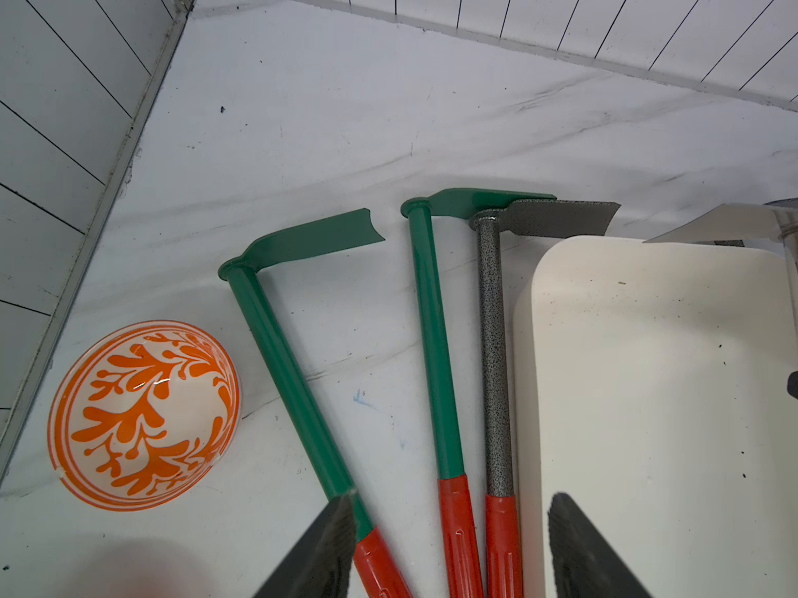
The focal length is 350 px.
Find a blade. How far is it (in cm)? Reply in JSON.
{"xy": [542, 218], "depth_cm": 32.3}
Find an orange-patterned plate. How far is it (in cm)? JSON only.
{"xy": [146, 406], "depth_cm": 26.1}
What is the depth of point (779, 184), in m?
0.422
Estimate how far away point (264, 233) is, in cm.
32.6
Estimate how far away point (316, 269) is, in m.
0.323
